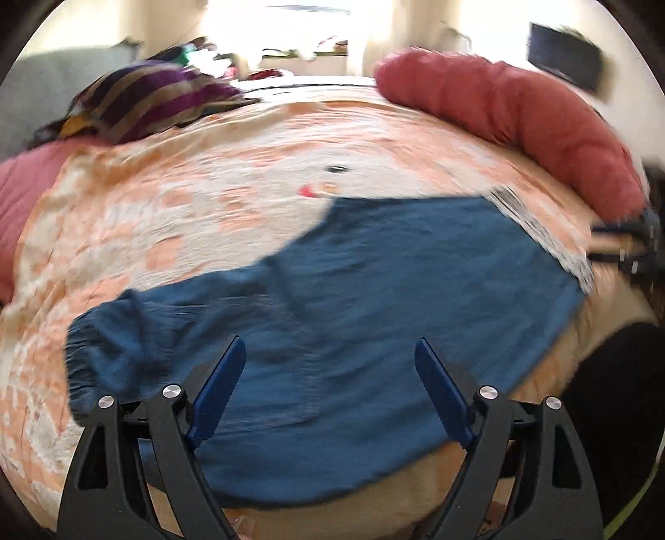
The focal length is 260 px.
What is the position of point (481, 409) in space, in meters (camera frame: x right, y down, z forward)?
(0.046, 0.042, 0.060)

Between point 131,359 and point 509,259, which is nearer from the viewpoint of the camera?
point 131,359

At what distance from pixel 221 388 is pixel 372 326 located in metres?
0.118

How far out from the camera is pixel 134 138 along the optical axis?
41.3 cm

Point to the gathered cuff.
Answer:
(83, 357)

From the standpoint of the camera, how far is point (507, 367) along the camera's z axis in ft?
0.495

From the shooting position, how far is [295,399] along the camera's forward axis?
0.136m

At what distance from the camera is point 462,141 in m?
0.535

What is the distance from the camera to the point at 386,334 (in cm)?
17.2

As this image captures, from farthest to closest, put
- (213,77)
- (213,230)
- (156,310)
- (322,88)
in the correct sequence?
(322,88) > (213,77) > (213,230) > (156,310)

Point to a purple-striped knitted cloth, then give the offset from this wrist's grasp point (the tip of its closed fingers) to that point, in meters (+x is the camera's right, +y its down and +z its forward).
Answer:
(153,100), offset (-0.446, -0.476, 0.285)

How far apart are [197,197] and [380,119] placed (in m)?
0.522

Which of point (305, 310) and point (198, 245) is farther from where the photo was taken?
point (198, 245)

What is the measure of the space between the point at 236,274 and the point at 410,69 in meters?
0.893

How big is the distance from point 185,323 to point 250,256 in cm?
9.7

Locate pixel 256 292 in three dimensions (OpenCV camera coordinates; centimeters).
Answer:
(-5.5, 1.4, 18.3)

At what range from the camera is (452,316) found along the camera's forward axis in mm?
181

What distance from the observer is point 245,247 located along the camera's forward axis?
0.799 feet

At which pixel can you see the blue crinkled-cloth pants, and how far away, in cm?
(333, 291), 19.3 cm

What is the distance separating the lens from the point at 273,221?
0.893ft
